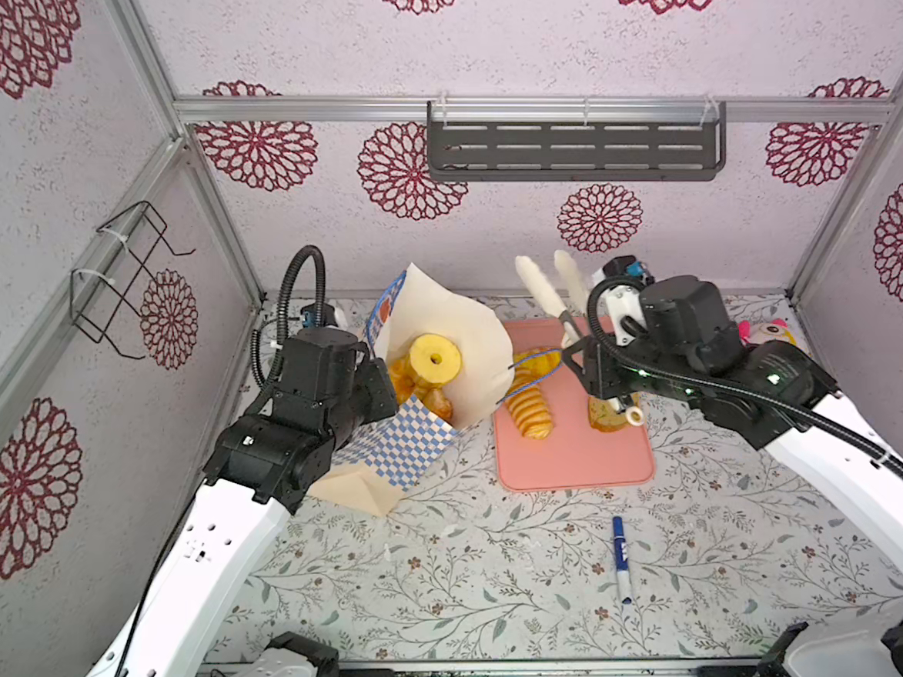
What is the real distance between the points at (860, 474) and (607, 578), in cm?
50.8
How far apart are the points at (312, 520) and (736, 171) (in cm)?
96.9
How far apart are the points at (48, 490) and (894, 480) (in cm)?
90.8
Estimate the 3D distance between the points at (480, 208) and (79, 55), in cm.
64.5
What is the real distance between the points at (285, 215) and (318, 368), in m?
0.723
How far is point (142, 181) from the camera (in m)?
0.884
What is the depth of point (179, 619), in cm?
40.6
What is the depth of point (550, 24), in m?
0.865
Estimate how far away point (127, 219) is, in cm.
82.1
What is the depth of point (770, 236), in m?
1.186
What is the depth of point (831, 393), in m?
0.465
